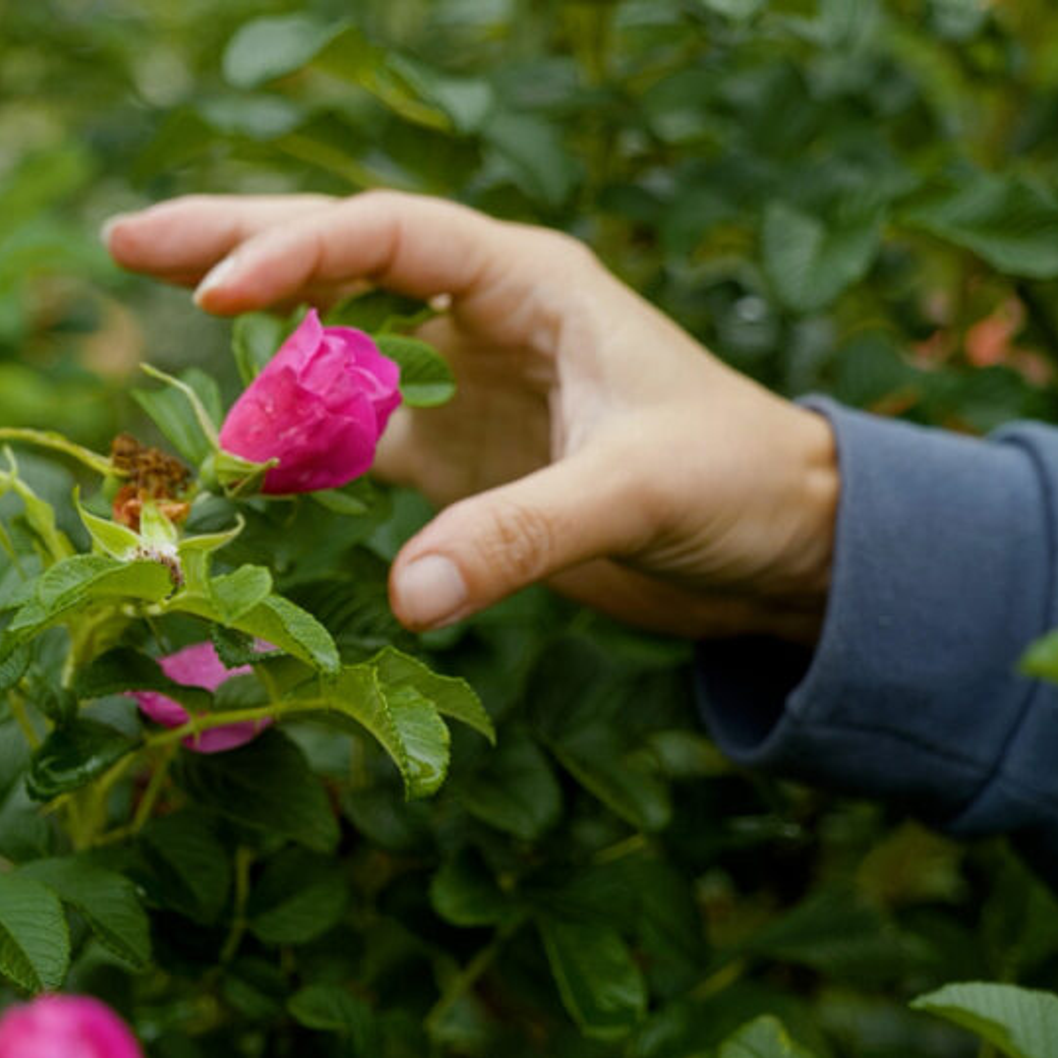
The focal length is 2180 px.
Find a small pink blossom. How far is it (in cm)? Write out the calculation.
Location: (315, 410)
Edges: (262, 488), (372, 341)
Span in pixels = sqrt((372 - 262)**2 + (488 - 341)**2) = 184 px
Actual span ~ 3.8 cm
Distance = focal length * actual span / span in pixels = 2180 * 3.8 / 184 = 45.0 cm
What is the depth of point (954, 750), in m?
0.553
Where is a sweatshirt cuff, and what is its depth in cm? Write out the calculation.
Location: (903, 626)
Edges: (826, 783), (988, 443)
Span in pixels = sqrt((988 - 826)**2 + (783 - 443)**2) = 377 px
Actual span ~ 9.5 cm
Distance = focal length * actual span / span in pixels = 2180 * 9.5 / 377 = 54.9 cm
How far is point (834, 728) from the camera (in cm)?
54.8
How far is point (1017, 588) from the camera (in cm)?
55.2
